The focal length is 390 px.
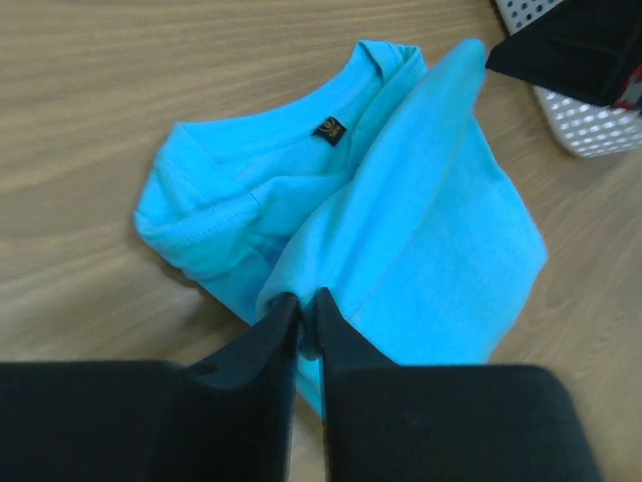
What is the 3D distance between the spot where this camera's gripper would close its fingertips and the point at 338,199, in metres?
0.066

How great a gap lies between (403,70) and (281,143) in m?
0.116

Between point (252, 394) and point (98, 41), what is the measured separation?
20.6cm

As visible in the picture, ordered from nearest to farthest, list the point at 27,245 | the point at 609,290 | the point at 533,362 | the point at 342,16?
1. the point at 27,245
2. the point at 342,16
3. the point at 533,362
4. the point at 609,290

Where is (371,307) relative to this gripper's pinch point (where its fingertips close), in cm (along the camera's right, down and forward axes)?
(3.3, 1.5, 6.8)

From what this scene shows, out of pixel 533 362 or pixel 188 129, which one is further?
pixel 533 362

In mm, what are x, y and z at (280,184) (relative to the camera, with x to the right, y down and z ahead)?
(-23, -33, 214)

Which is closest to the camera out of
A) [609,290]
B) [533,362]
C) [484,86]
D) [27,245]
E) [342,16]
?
[27,245]

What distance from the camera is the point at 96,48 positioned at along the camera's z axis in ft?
0.632

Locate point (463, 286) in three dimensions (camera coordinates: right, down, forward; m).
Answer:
(0.090, 0.026, 0.252)

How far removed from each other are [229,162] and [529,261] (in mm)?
220

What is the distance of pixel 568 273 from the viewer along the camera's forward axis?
14.80 inches

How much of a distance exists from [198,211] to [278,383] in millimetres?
118

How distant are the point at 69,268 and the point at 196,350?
67 millimetres

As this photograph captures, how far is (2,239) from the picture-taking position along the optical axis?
0.159 metres

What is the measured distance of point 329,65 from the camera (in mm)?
270

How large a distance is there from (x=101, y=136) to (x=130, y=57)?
0.155 feet

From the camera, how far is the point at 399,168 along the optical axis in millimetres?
211

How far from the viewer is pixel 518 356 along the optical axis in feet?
1.026

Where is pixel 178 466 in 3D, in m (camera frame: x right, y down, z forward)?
(-0.016, 0.024, 0.043)

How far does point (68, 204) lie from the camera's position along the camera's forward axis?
17.3 cm

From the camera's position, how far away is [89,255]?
17.4 centimetres

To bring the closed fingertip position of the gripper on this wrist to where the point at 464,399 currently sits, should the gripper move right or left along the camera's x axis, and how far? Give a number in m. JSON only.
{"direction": "right", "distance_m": 0.018}

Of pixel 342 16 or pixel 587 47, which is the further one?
pixel 342 16

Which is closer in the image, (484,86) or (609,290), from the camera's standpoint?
(484,86)

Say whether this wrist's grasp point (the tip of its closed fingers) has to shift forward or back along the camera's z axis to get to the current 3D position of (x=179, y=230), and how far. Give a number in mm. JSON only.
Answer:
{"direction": "forward", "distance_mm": 32}

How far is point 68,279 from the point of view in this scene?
0.168 metres
